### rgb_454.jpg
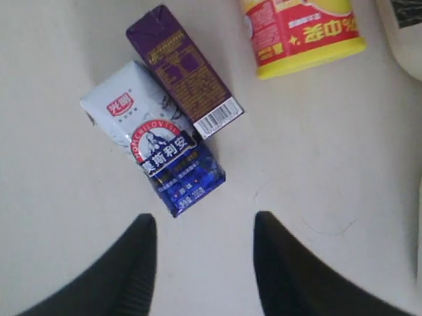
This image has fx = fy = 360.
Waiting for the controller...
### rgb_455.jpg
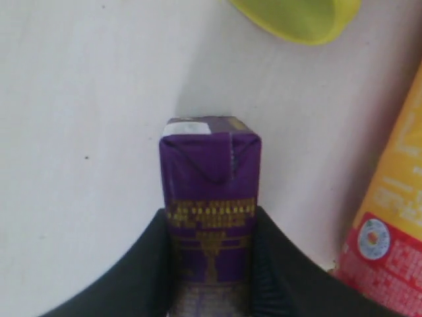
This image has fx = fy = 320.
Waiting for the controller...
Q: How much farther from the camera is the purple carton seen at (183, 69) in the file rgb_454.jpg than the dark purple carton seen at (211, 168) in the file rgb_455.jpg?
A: 13.3 cm.
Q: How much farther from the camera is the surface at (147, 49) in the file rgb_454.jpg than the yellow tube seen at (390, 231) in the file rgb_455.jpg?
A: 11.6 cm.
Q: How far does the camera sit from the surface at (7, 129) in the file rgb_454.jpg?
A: Around 27.6 cm.
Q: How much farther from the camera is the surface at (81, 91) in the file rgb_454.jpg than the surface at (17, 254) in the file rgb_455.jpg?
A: 12.9 cm.
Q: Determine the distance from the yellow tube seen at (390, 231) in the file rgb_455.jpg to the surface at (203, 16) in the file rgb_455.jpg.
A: Around 10.6 cm.
